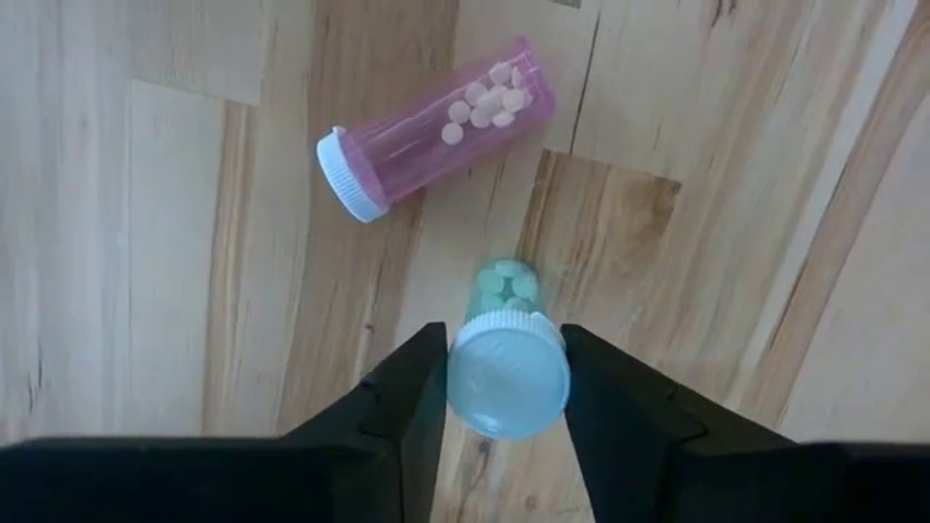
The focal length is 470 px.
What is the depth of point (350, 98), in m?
0.147
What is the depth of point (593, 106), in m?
0.143
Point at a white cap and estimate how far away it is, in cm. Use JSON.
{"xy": [356, 201], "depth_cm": 13.1}
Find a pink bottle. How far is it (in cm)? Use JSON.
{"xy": [491, 102], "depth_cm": 13.7}
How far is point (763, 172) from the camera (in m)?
0.144
